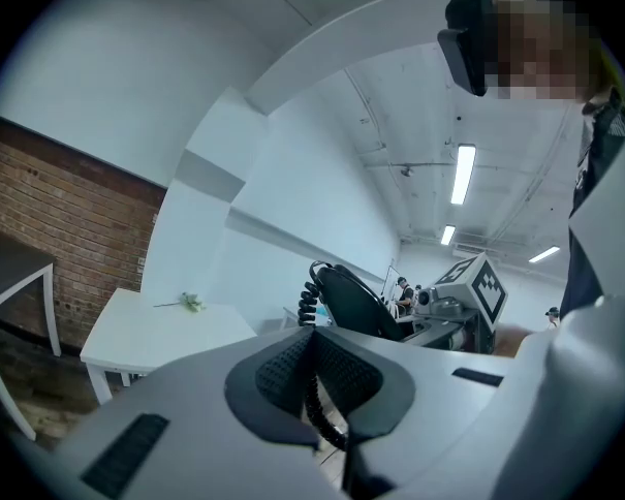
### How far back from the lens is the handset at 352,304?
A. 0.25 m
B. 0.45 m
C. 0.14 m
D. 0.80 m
C

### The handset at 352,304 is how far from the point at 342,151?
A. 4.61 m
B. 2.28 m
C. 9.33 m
B

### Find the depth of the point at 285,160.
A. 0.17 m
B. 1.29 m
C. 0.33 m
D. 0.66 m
B

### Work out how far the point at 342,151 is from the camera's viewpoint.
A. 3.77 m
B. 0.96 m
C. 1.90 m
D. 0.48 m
C

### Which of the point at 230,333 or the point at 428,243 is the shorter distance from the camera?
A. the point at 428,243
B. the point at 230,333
B

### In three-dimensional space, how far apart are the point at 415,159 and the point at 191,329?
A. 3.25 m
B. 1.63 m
A

